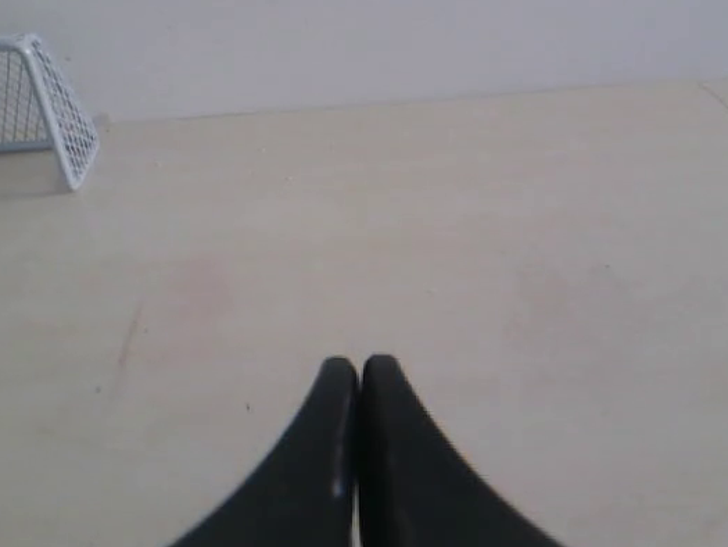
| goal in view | YES |
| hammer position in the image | Not in frame |
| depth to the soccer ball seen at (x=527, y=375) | Not visible |
